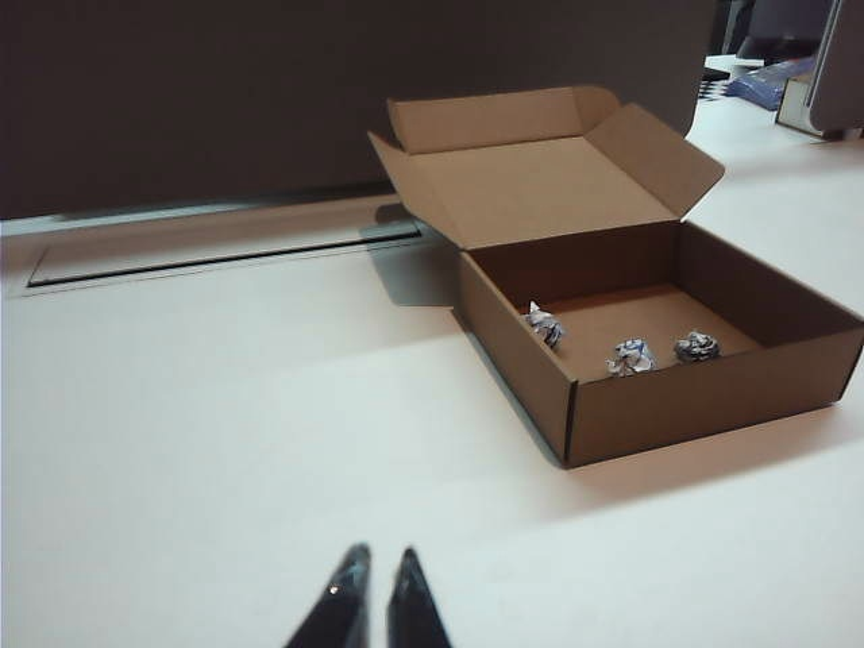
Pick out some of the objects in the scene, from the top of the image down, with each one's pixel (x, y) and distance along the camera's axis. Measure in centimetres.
- blue plastic bag: [764, 87]; 110.3 cm
- black monitor: [105, 105]; 61.4 cm
- crumpled paper ball: [542, 323]; 44.4 cm
- brown cardboard box: [621, 326]; 49.0 cm
- crumpled paper ball: [698, 346]; 42.1 cm
- crumpled paper ball: [633, 355]; 40.5 cm

